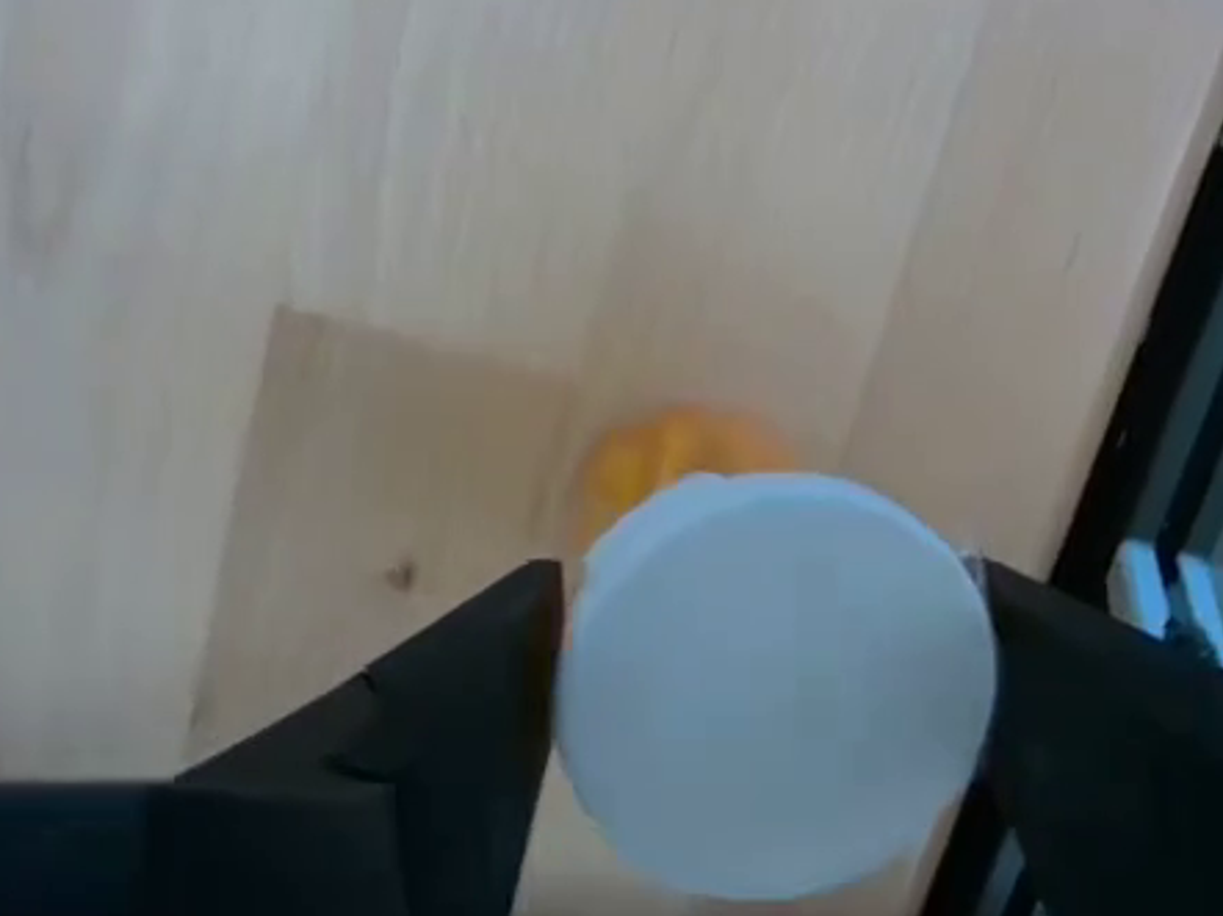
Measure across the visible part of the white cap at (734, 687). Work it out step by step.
Physical size ~ 4.1 cm
Opposite edges: (557, 687), (994, 687)
Size in pixels = 994 - 557 = 437 px
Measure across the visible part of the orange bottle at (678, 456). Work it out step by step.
Physical size ~ 3.1 cm
Opposite edges: (581, 495), (758, 424)
Size in pixels = sqrt((758 - 581)**2 + (495 - 424)**2) = 191 px
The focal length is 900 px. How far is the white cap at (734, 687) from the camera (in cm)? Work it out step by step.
Depth = focal length * physical size / size in pixels = 900 * 4.1 / 437 = 8.4 cm
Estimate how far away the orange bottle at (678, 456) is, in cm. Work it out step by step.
Depth = focal length * physical size / size in pixels = 900 * 3.1 / 191 = 14.6 cm
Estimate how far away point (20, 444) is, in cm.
13.3
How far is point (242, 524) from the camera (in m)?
0.139
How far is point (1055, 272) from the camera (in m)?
0.150
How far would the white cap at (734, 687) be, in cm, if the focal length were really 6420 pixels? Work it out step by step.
Depth = focal length * physical size / size in pixels = 6420 * 4.1 / 437 = 60.2 cm
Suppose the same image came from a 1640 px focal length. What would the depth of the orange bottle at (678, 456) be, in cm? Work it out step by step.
Depth = focal length * physical size / size in pixels = 1640 * 3.1 / 191 = 26.6 cm
